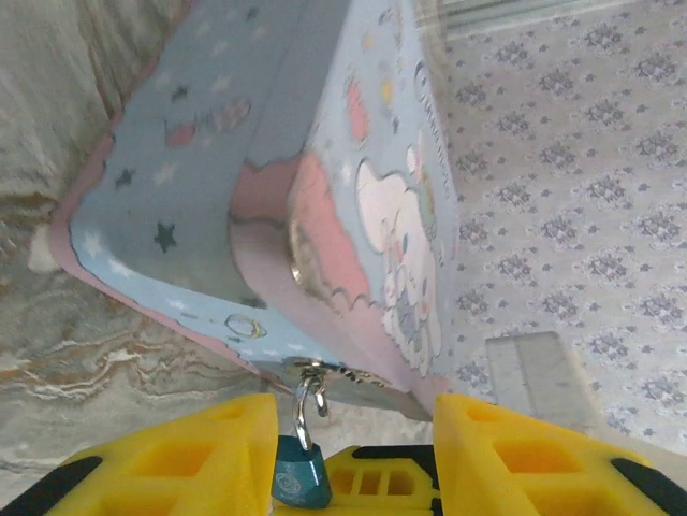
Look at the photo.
[INFO] required gripper move to reach the tin @ (215, 161) (centimetres): 3.0 to the left; 5.0 up; 2.5 forward
[INFO] the padlock @ (301, 476) sideways distance from gripper (centimetres): 1.5 to the left
[INFO] the padlock @ (301, 476) axial distance ahead of gripper (centimetres): 2.0
[INFO] Up/down (gripper camera) from the gripper's centerline to the padlock @ (301, 476): down
